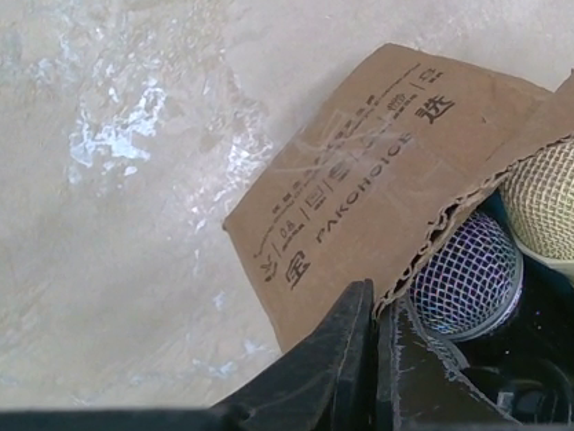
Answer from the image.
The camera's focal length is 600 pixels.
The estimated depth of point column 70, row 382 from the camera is 16.6 inches.
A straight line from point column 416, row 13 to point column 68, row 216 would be 9.8 inches long.
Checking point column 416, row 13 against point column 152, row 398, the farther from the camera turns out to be point column 152, row 398.
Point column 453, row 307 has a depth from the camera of 7.7 inches.
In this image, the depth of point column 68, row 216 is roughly 15.7 inches.
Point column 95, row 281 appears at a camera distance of 16.0 inches.
